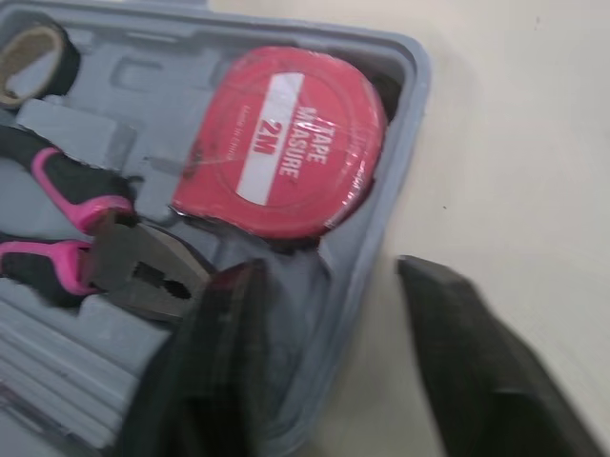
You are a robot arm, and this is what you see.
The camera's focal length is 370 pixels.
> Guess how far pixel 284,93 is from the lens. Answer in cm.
About 11.3 centimeters.
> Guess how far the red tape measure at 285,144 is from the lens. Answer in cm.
About 11.0 centimeters.
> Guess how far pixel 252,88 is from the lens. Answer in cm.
About 11.7 centimeters.
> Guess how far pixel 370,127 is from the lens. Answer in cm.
About 10.5 centimeters.
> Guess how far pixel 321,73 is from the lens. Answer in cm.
About 11.2 centimeters.
